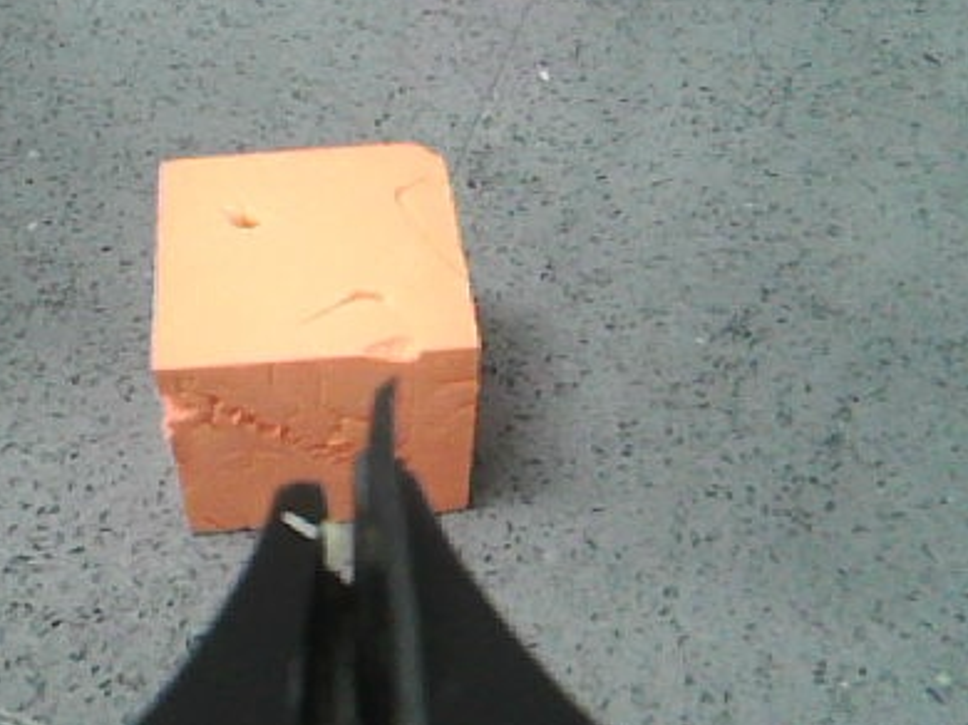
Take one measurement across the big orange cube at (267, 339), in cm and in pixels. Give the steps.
Real size ≈ 6.2 cm
Opposite edges: (153, 349), (475, 321)
Apparent size = sqrt((475 - 153)^2 + (349 - 321)^2) = 323 px
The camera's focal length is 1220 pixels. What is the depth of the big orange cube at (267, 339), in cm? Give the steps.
Distance from the camera = focal length * real size / apparent size = 1220 * 6.2 / 323 = 23.4 cm
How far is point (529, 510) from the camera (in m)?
0.273
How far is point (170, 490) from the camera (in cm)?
28.0
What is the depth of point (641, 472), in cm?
27.9
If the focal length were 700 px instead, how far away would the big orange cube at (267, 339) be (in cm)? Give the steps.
Distance from the camera = focal length * real size / apparent size = 700 * 6.2 / 323 = 13.4 cm
